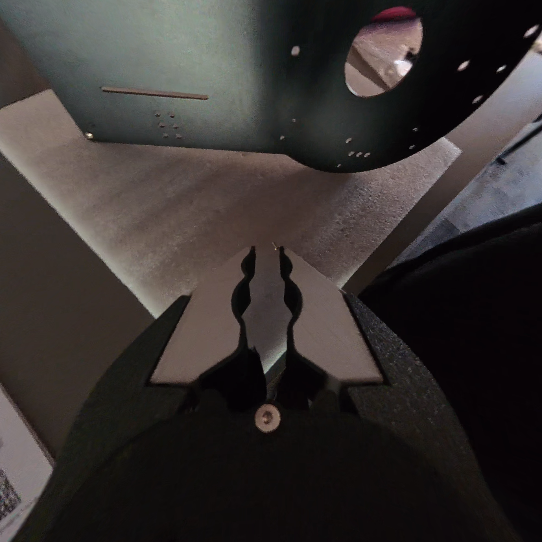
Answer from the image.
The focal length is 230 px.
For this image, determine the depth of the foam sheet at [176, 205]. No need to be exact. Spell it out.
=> seventeen centimetres
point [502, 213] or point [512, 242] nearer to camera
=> point [512, 242]
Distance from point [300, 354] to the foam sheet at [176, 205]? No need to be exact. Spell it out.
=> fifteen centimetres
